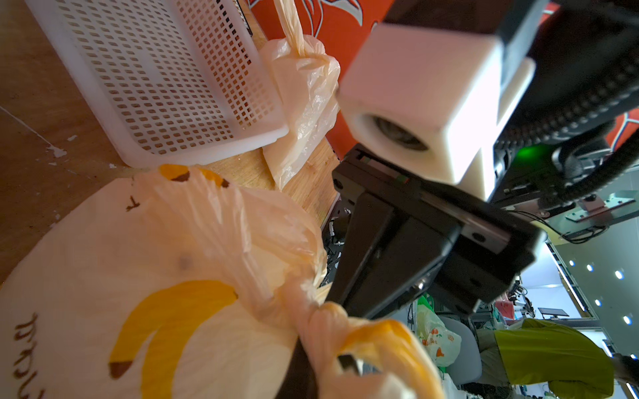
Distance of point <184, 82> relative to point <356, 196>? [cm] Round it.
39
I want to know how far point <534, 346> is from the camera. [cm] Round it.
185
Of point <155, 49> and point <571, 354>, which one is farther from the camera?
point <571, 354>
